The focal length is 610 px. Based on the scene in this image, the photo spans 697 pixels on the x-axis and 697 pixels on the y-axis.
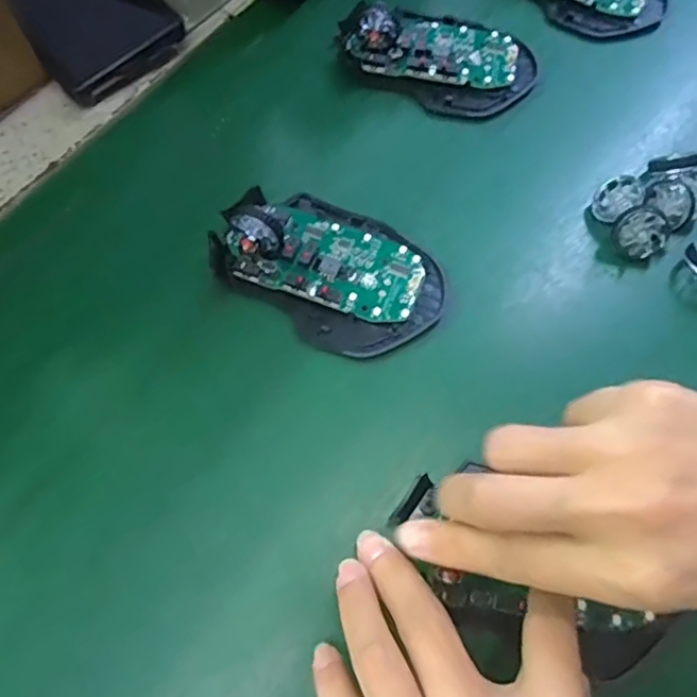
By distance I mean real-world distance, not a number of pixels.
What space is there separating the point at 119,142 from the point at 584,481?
0.304 m

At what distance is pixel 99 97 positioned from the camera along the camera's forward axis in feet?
1.179

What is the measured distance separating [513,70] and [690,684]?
341 millimetres

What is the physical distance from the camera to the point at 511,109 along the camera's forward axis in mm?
362

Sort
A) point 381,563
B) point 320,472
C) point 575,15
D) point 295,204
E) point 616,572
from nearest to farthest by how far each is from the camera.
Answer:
1. point 616,572
2. point 381,563
3. point 295,204
4. point 575,15
5. point 320,472

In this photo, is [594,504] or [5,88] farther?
[5,88]

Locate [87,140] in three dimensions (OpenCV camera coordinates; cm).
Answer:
(-14.7, -11.7, 34.5)

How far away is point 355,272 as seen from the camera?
0.302m

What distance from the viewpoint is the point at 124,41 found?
1.474ft

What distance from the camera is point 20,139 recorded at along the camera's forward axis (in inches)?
13.76

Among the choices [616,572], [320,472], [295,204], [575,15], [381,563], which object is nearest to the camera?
[616,572]

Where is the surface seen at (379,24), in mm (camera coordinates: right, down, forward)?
(18, -188, 354)

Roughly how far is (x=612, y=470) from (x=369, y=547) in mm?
102

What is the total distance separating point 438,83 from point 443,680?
308 millimetres

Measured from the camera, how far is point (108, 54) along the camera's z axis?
0.434 meters

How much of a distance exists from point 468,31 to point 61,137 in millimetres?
250

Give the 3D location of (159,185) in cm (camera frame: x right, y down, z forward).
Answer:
(-11.0, -9.5, 35.7)

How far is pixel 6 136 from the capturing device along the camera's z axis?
0.350 meters

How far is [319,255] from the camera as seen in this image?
305 mm

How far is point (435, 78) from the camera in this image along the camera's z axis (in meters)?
0.356

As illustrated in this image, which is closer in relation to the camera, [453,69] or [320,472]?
[453,69]

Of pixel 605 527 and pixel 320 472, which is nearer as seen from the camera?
pixel 605 527

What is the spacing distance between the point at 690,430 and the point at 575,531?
0.148 feet
